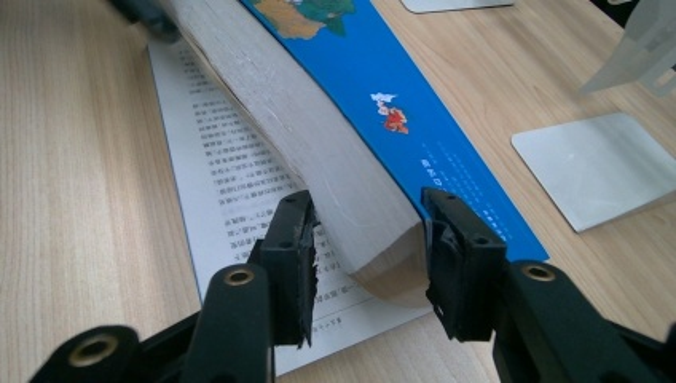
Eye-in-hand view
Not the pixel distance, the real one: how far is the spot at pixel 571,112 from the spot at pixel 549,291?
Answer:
29.5 centimeters
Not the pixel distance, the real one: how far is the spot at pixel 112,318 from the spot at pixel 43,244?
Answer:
5.3 centimeters
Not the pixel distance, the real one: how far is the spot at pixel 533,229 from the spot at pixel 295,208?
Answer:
19.1 centimeters
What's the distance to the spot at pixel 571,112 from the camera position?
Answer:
29.4 centimeters
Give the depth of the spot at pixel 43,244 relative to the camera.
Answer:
17.0 centimeters
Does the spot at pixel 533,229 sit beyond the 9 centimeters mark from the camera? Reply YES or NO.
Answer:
YES
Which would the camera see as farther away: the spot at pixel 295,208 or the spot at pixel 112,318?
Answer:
the spot at pixel 112,318
